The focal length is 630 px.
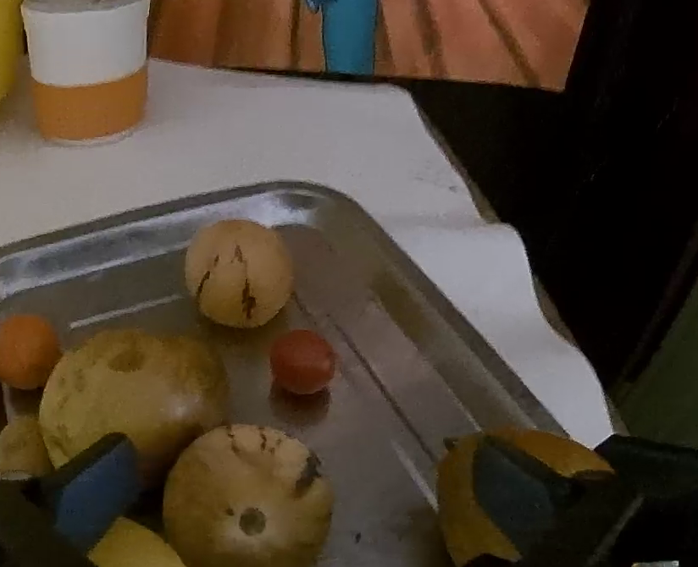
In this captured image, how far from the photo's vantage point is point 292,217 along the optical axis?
0.32 meters

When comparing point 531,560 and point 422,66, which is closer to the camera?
point 531,560

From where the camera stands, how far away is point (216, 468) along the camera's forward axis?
16.0cm

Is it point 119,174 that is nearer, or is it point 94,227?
point 94,227

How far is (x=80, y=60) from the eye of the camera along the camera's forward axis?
0.34m

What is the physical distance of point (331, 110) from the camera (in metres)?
0.46

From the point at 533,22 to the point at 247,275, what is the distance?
0.68m

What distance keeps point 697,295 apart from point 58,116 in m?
0.79

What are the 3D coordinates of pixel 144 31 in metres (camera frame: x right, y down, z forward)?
(-0.127, -0.160, 0.360)

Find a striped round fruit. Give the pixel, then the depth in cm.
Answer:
[248,520], 15.7 cm

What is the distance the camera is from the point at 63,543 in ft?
0.26

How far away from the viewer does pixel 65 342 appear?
0.801 ft

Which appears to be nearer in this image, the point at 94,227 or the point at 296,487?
the point at 296,487

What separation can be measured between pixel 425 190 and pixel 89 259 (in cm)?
20.5

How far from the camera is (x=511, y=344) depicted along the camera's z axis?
28.3 centimetres

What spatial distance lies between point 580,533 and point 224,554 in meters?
0.10

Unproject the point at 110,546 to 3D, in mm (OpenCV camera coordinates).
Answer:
(-56, 64, 134)

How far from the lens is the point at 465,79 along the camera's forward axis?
80.1 centimetres
